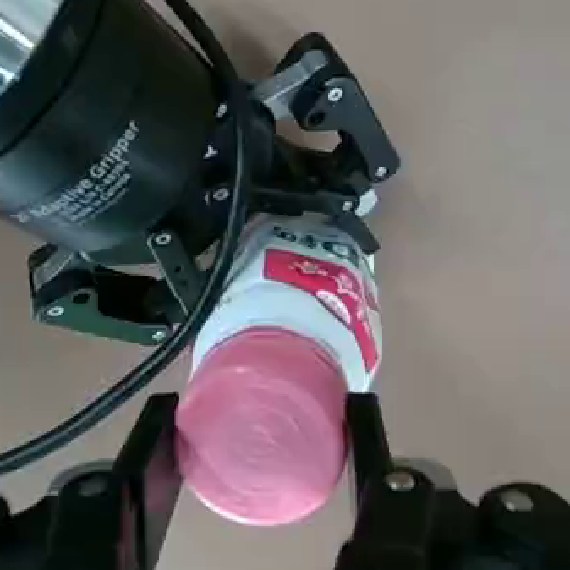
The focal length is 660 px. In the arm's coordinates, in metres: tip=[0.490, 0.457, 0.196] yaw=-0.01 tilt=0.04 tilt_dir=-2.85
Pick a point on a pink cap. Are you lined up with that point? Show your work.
Pink cap: pixel (259, 423)
Going straight down, the gripper lands at: (267, 419)
Error right in the picture ≈ 0.000 m
Error up in the picture ≈ 0.007 m
Picture right, in the arm's axes = (cos(yaw), sin(yaw)) = (cos(-0.01), sin(-0.01)) = (1.000, -0.010)
Picture up, in the arm's axes = (-sin(yaw), cos(yaw)) = (0.010, 1.000)
Move = error right × picture right + error up × picture up = 0.000 × (1.000, -0.010) + 0.007 × (0.010, 1.000) = (0.000, 0.007) m
New position = tip + move = (0.490, 0.457) + (0.000, 0.007) = (0.490, 0.464) m
Distance to move = √(0.000² + 0.007²) = 0.007 m
Lined up (within 0.02 m)? 0.007 < 0.02, so yes
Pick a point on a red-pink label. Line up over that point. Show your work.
Red-pink label: pixel (320, 283)
Going straight down, the gripper lands at: (267, 419)
Error right in the picture ≈ 0.012 m
Error up in the picture ≈ 0.023 m
Picture right, in the arm's axes = (cos(yaw), sin(yaw)) = (cos(-0.01), sin(-0.01)) = (1.000, -0.010)
Picture up, in the arm's axes = (-sin(yaw), cos(yaw)) = (0.010, 1.000)
Move = error right × picture right + error up × picture up = 0.012 × (1.000, -0.010) + 0.023 × (0.010, 1.000) = (0.012, 0.023) m
New position = tip + move = (0.490, 0.457) + (0.012, 0.023) = (0.502, 0.480) m
Distance to move = √(0.012² + 0.023²) = 0.026 m
Lined up before the move (within 0.02 m)? 0.026 ≥ 0.02, so no
